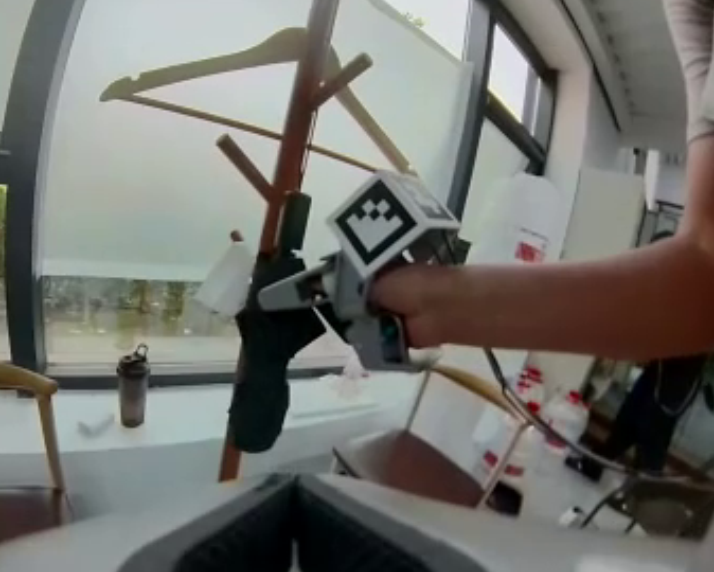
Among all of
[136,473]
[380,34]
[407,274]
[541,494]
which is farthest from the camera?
[541,494]

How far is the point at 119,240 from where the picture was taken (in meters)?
0.782

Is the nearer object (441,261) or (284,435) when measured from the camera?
(441,261)

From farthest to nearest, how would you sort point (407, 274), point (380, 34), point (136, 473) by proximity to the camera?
point (380, 34), point (136, 473), point (407, 274)

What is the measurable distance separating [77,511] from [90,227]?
0.837m

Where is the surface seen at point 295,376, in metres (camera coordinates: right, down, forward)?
(-0.252, 0.381, 1.290)

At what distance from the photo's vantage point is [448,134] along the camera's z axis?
60.81 inches

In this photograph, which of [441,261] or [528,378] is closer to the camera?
[441,261]

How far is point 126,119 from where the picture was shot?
0.715 meters

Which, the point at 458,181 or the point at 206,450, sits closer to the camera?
the point at 206,450

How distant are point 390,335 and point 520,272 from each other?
114 mm

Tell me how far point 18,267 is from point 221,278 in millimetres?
694

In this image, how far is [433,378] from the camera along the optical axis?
3.548 ft

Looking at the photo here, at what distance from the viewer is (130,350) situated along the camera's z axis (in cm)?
93.6

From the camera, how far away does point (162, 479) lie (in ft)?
2.271

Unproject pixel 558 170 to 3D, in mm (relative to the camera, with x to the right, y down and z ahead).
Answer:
(1383, -789, 2052)

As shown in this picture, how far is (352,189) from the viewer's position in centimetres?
127.9

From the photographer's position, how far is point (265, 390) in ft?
1.107

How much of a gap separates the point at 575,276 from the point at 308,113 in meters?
0.319

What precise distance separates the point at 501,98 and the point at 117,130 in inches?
79.96

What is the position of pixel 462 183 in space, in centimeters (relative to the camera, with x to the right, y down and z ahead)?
(52.6, -50.4, 156.7)

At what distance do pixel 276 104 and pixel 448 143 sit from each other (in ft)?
2.986

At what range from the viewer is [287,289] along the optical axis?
302 mm
